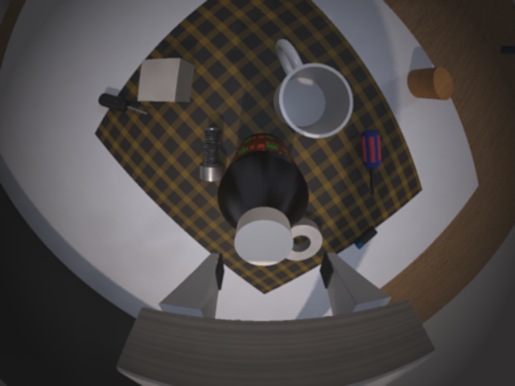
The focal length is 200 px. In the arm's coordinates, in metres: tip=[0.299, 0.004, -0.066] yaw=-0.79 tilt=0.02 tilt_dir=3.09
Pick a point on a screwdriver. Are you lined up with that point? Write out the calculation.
Screwdriver: pixel (371, 153)
Where the gripper would land: (271, 238)
Error right in the image ≈ 0.129 m
Error up in the image ≈ 0.044 m
Image right, in the arm's axes = (cos(yaw), sin(yaw)) = (cos(-0.79), sin(-0.79)) = (0.704, -0.710)
Image up, in the arm's axes = (-sin(yaw), cos(yaw)) = (0.710, 0.704)
Move = error right · image right + error up · image up = 0.129 · (0.704, -0.710) + 0.044 · (0.710, 0.704) = (0.122, -0.061) m
Target = tip + move = (0.299, 0.004) + (0.122, -0.061) = (0.421, -0.057) m
Distance to move = √(0.122² + (-0.061)²) = 0.136 m
Lined up (within 0.02 m)? 0.136 ≥ 0.02, so no
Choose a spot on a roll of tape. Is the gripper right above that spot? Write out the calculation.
Roll of tape: pixel (308, 244)
Where the gripper would land: (271, 238)
Error right in the image ≈ 0.066 m
Error up in the image ≈ -0.102 m
Image right, in the arm's axes = (cos(yaw), sin(yaw)) = (cos(-0.79), sin(-0.79)) = (0.704, -0.710)
Image up, in the arm's axes = (-sin(yaw), cos(yaw)) = (0.710, 0.704)
Move = error right · image right + error up · image up = 0.066 · (0.704, -0.710) + (-0.102) · (0.710, 0.704) = (-0.026, -0.119) m
Target = tip + move = (0.299, 0.004) + (-0.026, -0.119) = (0.273, -0.115) m
Distance to move = √((-0.026)² + (-0.119)²) = 0.122 m
Lined up (within 0.02 m)? 0.122 ≥ 0.02, so no
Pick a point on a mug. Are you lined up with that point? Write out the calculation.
Mug: pixel (311, 96)
Where the gripper would land: (271, 238)
Error right in the image ≈ 0.051 m
Error up in the image ≈ 0.106 m
Image right, in the arm's axes = (cos(yaw), sin(yaw)) = (cos(-0.79), sin(-0.79)) = (0.704, -0.710)
Image up, in the arm's axes = (-sin(yaw), cos(yaw)) = (0.710, 0.704)
Move = error right · image right + error up · image up = 0.051 · (0.704, -0.710) + 0.106 · (0.710, 0.704) = (0.111, 0.038) m
Target = tip + move = (0.299, 0.004) + (0.111, 0.038) = (0.410, 0.042) m
Distance to move = √(0.111² + 0.038²) = 0.117 m
Lined up (within 0.02 m)? 0.117 ≥ 0.02, so no
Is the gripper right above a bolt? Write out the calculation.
Bolt: pixel (212, 157)
Where the gripper would land: (271, 238)
Error right in the image ≈ -0.065 m
Error up in the image ≈ 0.032 m
Image right, in the arm's axes = (cos(yaw), sin(yaw)) = (cos(-0.79), sin(-0.79)) = (0.704, -0.710)
Image up, in the arm's axes = (-sin(yaw), cos(yaw)) = (0.710, 0.704)
Move = error right · image right + error up · image up = -0.065 · (0.704, -0.710) + 0.032 · (0.710, 0.704) = (-0.023, 0.069) m
Target = tip + move = (0.299, 0.004) + (-0.023, 0.069) = (0.276, 0.073) m
Distance to move = √((-0.023)² + 0.069²) = 0.073 m
Lined up (within 0.02 m)? 0.073 ≥ 0.02, so no
